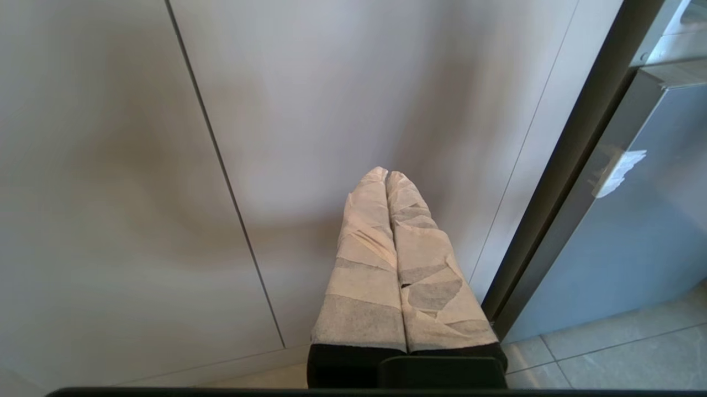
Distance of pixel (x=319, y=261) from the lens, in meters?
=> Estimated at 0.659m.
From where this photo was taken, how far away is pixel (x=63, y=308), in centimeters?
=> Estimated at 57.2cm.
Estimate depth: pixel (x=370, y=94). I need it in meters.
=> It's about 0.446m away.
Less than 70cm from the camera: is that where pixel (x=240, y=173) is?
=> yes
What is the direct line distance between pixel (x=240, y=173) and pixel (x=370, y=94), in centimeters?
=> It's about 20.0cm.
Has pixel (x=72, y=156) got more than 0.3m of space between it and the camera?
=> yes
